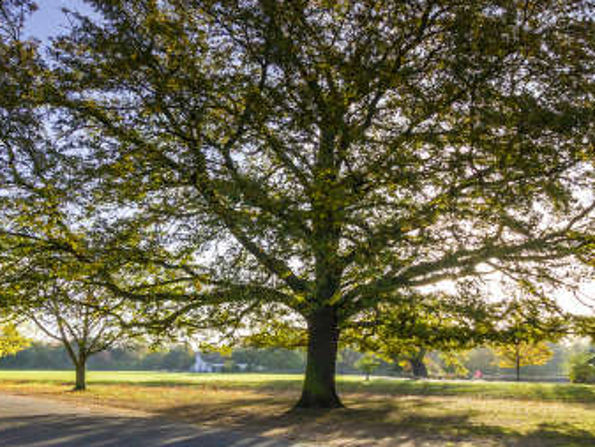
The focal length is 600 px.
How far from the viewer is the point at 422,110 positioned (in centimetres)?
1559

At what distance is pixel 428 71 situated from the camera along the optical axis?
1561 centimetres

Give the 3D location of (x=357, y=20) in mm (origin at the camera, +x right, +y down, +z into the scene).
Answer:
(1519, -5066, 15283)

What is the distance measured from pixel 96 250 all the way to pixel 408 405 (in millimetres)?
13065

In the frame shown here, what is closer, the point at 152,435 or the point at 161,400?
the point at 152,435

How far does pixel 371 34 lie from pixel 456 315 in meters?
7.81

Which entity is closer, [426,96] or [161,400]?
[426,96]

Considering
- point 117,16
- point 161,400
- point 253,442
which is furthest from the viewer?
point 161,400

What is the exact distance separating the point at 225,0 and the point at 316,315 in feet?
31.4

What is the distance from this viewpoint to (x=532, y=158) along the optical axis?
14.1 m

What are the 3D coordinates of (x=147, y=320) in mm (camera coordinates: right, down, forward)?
(-4466, 2914, 18005)

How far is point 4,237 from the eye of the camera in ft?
52.3

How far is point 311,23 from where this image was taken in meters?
15.6

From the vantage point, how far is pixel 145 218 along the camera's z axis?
16.2 m

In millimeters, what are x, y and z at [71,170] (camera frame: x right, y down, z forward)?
(-5733, -1330, 15569)

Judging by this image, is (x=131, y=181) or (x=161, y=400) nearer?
(x=131, y=181)

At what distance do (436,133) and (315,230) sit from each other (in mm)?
3896

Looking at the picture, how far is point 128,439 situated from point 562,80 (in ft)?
42.2

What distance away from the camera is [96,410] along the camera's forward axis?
63.8ft

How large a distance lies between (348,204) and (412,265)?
344cm

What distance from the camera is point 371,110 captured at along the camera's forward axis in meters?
15.9

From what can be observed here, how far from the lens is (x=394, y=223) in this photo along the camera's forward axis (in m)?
15.5

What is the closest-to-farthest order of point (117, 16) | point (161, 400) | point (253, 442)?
point (253, 442), point (117, 16), point (161, 400)
